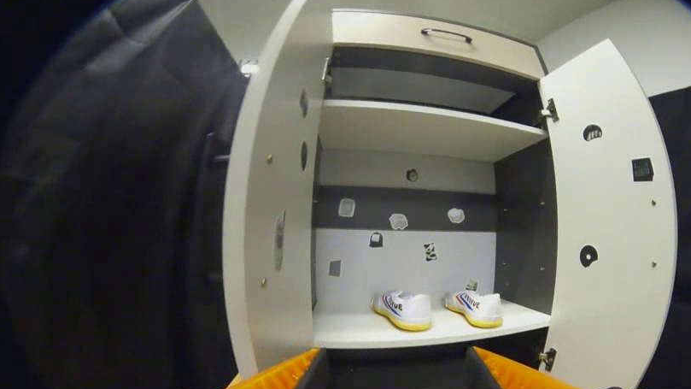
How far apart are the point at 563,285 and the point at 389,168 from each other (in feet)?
1.728

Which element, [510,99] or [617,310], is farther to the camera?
[510,99]

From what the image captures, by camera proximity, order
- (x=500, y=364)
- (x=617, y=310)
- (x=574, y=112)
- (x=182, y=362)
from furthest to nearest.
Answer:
1. (x=182, y=362)
2. (x=574, y=112)
3. (x=617, y=310)
4. (x=500, y=364)

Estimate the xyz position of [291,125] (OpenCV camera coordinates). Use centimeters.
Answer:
(-5.3, -7.6, 25.3)

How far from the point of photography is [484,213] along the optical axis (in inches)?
27.45

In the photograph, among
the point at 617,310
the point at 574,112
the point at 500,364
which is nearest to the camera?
the point at 500,364

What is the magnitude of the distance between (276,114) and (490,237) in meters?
0.701

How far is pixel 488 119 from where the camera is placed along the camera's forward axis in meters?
0.470

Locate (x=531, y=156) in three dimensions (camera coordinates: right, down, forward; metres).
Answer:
(0.423, -0.117, 0.524)

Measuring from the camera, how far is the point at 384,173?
28.23 inches

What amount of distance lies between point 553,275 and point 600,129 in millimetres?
333

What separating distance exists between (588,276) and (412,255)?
445 millimetres

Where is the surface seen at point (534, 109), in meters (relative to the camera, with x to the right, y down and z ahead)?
(0.424, -0.249, 0.503)

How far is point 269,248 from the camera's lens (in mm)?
194

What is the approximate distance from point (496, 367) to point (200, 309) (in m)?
0.863

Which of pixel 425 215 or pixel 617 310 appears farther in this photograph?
pixel 425 215

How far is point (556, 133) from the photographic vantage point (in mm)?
423

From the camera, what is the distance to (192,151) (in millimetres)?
761

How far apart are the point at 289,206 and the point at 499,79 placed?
0.586 metres

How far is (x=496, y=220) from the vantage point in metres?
0.692

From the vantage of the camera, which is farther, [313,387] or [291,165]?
[291,165]

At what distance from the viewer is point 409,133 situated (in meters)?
0.587

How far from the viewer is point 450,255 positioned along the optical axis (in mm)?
678
